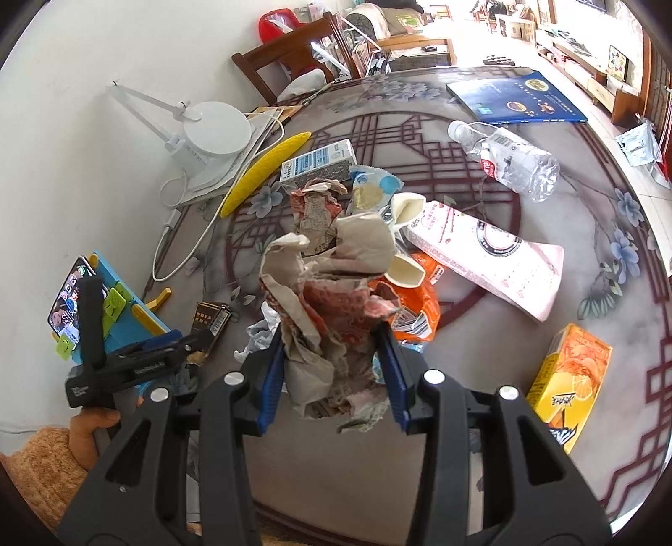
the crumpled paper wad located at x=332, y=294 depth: 9.7 centimeters
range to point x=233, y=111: 49.0 centimeters
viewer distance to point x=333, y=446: 19.2 centimeters
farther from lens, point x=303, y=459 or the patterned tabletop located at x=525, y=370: point x=303, y=459
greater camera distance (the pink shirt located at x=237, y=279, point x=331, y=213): not found
